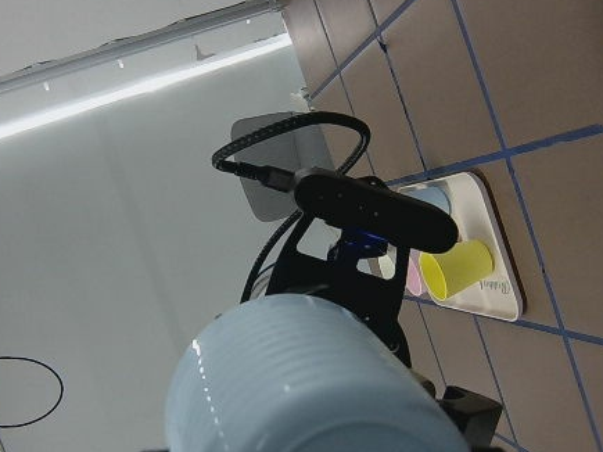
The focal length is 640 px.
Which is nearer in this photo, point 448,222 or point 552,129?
point 448,222

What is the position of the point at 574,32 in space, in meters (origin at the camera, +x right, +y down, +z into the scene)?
(0.259, -0.183, 0.630)

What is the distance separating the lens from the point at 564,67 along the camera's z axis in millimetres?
659

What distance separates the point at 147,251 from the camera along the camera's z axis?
8.150ft

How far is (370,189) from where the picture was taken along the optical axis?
0.326 metres

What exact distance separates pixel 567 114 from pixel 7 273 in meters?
2.222

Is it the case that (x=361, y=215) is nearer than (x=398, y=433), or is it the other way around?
(x=398, y=433)

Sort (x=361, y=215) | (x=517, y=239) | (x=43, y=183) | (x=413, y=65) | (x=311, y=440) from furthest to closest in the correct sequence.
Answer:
1. (x=43, y=183)
2. (x=413, y=65)
3. (x=517, y=239)
4. (x=361, y=215)
5. (x=311, y=440)

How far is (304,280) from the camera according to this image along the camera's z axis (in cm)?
32.0

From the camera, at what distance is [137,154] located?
8.101 feet

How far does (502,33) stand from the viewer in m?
0.736

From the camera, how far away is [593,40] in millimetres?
610

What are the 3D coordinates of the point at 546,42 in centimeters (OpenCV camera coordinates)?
(24.9, -18.6, 67.3)

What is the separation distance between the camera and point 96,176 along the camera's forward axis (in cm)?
244.2

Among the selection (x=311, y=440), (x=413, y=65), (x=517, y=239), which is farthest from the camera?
(x=413, y=65)

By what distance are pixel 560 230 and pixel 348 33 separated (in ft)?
1.871

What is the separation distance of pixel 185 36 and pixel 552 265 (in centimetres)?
99.2

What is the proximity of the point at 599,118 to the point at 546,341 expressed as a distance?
1.146 feet

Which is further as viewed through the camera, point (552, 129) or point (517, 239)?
point (517, 239)

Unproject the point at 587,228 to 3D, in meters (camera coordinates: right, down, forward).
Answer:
(0.308, 0.003, 0.713)

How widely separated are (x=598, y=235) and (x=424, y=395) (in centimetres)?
62.8

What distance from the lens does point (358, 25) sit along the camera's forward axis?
1.106 m

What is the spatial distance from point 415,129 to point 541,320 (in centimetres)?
35.2
